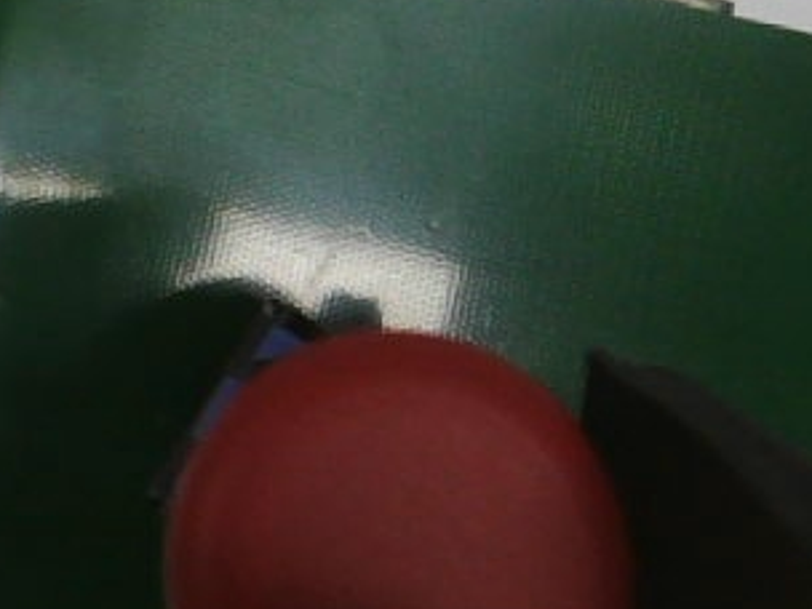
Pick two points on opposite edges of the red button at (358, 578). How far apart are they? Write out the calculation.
True size ≈ 3.6 cm
Opposite edges: (166, 578), (629, 578)
Size in pixels = 629 − 166 = 463 px
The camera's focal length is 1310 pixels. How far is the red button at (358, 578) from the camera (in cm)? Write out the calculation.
Depth = focal length × true size ÷ size in pixels = 1310 × 3.6 ÷ 463 = 10.2 cm
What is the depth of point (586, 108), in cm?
18.8
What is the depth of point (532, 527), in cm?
10.2
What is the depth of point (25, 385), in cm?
17.8
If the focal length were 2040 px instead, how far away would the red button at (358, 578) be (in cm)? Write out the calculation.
Depth = focal length × true size ÷ size in pixels = 2040 × 3.6 ÷ 463 = 15.9 cm
